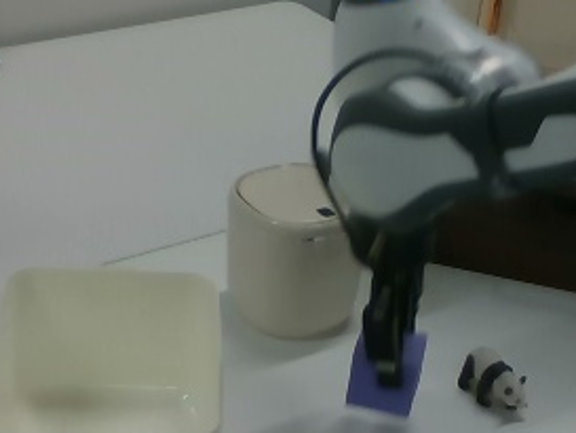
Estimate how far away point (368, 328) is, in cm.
106.0
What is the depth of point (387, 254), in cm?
105.0
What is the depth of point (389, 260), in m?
1.053
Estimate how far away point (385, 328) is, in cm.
105.5
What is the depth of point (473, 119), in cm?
80.8
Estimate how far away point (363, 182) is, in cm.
87.3
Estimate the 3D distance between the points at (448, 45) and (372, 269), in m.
0.214
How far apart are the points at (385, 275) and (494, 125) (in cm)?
28.1
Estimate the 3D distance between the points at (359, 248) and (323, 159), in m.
0.082
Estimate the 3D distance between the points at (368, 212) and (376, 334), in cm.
20.1
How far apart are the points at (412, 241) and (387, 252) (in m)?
0.022
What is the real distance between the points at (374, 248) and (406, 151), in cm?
21.1
